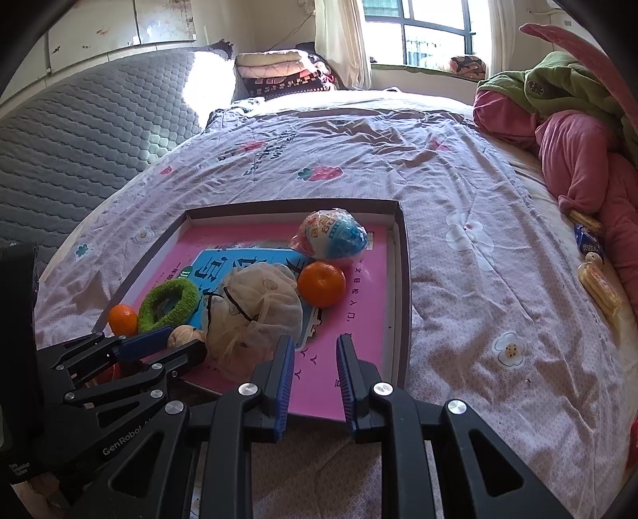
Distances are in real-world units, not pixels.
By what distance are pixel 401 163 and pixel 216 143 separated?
544 millimetres

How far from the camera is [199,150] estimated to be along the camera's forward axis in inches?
23.40

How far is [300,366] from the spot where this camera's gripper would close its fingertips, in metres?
0.048

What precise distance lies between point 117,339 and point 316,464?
0.548ft

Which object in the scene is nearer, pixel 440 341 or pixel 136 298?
pixel 440 341

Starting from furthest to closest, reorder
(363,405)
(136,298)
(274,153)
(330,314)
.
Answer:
(274,153) → (136,298) → (330,314) → (363,405)

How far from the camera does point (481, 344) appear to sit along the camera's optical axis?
6.32 inches

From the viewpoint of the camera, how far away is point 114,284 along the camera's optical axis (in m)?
0.278

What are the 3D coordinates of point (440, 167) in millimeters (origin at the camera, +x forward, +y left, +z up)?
(364, -220, 200)

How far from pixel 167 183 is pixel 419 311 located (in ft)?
1.921

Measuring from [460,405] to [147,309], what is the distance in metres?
0.266

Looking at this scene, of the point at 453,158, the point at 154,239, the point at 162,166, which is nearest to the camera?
the point at 154,239

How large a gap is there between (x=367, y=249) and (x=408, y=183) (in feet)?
0.587

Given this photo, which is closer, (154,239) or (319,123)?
(154,239)

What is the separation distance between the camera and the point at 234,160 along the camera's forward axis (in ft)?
1.520

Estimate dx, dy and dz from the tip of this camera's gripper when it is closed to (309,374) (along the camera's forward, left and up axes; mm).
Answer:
(33, 6, -30)

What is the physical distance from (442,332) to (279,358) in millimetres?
132

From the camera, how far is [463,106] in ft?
2.809

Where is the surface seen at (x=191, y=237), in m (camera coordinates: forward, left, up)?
(0.317, 0.179, 0.060)

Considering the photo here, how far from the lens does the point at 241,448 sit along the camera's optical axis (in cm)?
5.3

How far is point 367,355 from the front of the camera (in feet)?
0.543

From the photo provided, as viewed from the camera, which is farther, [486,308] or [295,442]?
[486,308]

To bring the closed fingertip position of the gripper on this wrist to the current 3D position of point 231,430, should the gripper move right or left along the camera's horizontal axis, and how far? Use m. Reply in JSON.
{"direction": "left", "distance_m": 0.026}

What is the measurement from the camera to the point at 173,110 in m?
0.797

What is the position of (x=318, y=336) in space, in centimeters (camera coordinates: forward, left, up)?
(18.4, -0.2, -4.4)

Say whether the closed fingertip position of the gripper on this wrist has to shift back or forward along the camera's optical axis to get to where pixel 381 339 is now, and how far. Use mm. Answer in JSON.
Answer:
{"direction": "forward", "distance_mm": 42}

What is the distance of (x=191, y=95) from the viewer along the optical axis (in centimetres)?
87.7
